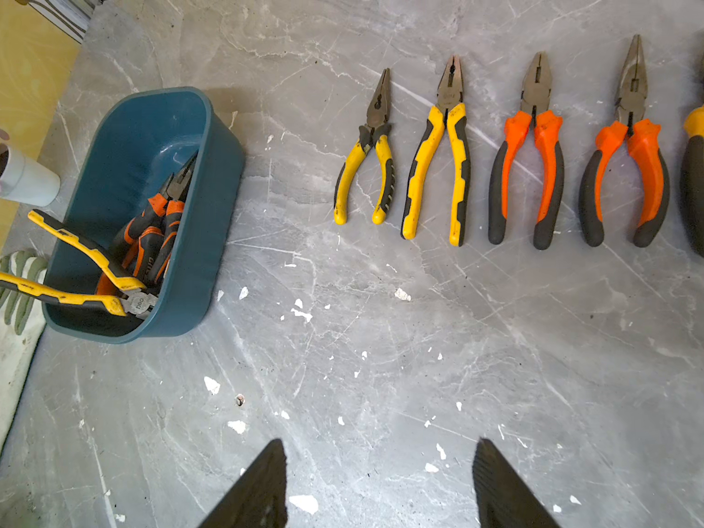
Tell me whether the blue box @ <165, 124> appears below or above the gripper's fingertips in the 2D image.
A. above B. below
A
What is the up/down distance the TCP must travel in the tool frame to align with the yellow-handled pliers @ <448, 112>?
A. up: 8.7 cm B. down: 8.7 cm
A
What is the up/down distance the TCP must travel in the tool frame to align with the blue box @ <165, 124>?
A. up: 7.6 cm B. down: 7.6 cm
A
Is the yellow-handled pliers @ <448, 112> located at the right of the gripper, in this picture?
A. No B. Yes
B
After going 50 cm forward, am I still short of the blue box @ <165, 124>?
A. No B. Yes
A
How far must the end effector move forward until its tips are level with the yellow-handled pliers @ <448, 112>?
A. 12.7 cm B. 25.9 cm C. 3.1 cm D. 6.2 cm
B
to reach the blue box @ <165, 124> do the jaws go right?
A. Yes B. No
B
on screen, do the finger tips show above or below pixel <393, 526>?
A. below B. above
B
